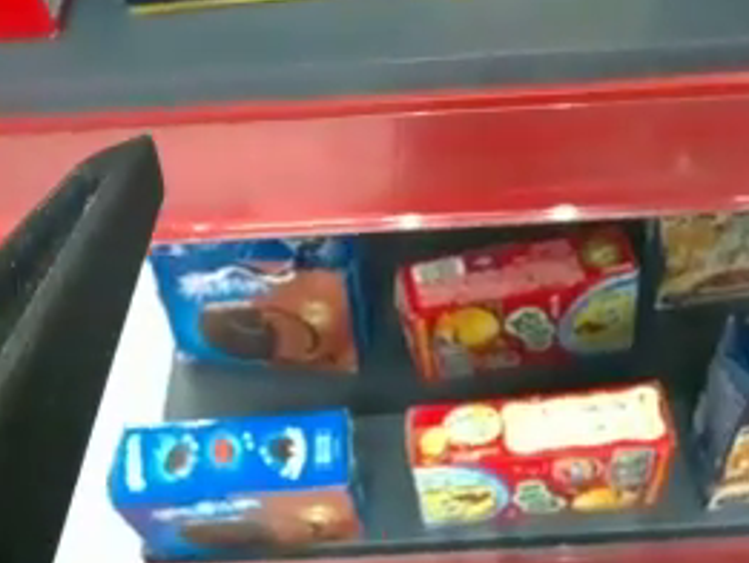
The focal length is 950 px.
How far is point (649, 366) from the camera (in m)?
0.61
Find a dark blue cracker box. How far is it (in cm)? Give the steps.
Position in the image: (231, 484)
Opposite edges: (113, 496), (354, 478)
Span in the image = √((354 - 113)² + (496 - 478)²) = 242 px
Actual span ≈ 13.2 cm
Distance = focal length × actual span / span in the image = 950 × 13.2 / 242 = 51.8 cm
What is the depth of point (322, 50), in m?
0.26
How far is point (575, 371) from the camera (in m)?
0.61
